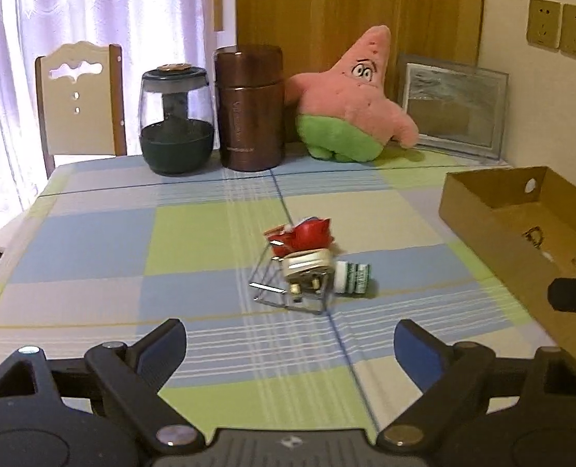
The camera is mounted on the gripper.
Identify whichever of the checked tablecloth at pixel (199, 239) and the pink star plush at pixel (351, 101) lies farther from the camera.
Answer:
The pink star plush
Checking: how far is the spot at (131, 65) from my camera right now?
Answer:
128.1 cm
What is the direct line distance between the pink star plush at pixel (351, 101) and the spot at (557, 32)?
Answer:
39.1 cm
Can you measure the red toy at pixel (304, 232) to the spot at (336, 383)?
Answer:
16.6 cm
I'm wondering how far the brown canister at pixel (250, 107) is from the chair at pixel (78, 101).
Answer:
86.1 cm
Of the green-capped small bottle at pixel (354, 279) and the chair at pixel (78, 101), is the latter farther from the camera? True or false?
Answer:
True
Give the 3D distance separating the white plug adapter at pixel (304, 265) and the checked tablecloth at pixel (199, 239).
Answer:
15.3 cm
